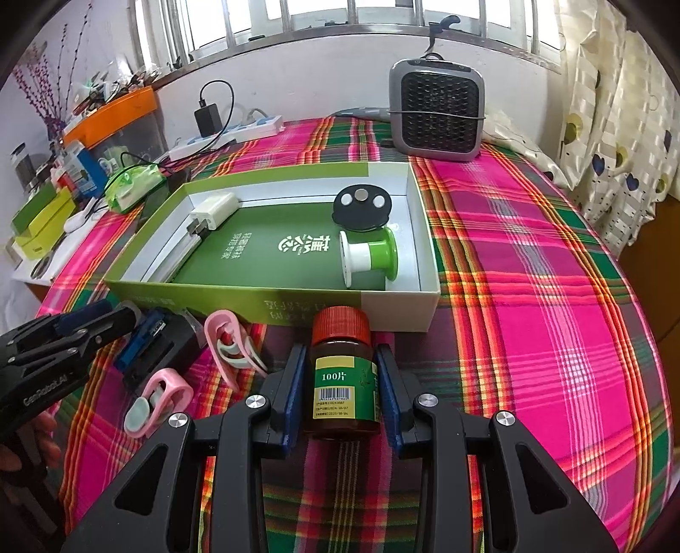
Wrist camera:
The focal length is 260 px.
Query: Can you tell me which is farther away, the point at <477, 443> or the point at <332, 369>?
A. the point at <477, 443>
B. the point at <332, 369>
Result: B
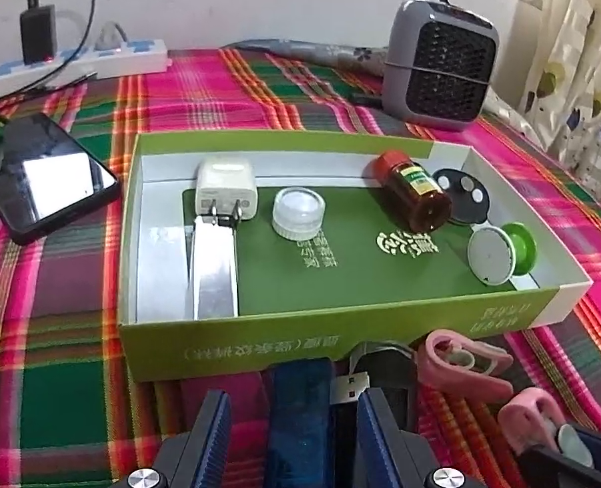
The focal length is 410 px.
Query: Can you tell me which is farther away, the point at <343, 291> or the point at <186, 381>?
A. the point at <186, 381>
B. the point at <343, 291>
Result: B
